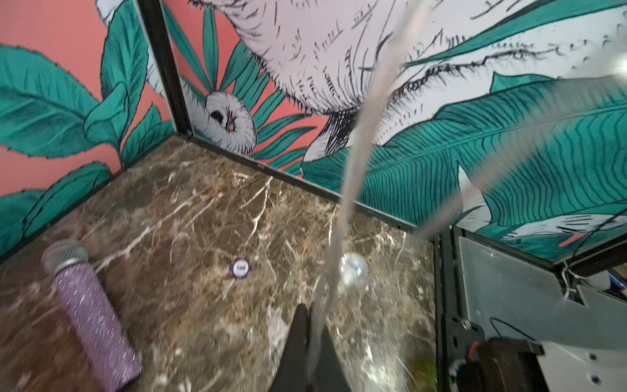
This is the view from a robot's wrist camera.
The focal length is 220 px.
**Find the depth of the bulb at pixel (353,271). Give it in inches. A rough figure will do.**
17 inches or so.

**please estimate depth for the poker chip at pixel (241,269)
Give it in inches. A rough figure will do.**
16 inches or so.

**depth from camera for the surface at (301,250)
Give it in inches. A rough figure will do.**
It's roughly 18 inches from the lens.

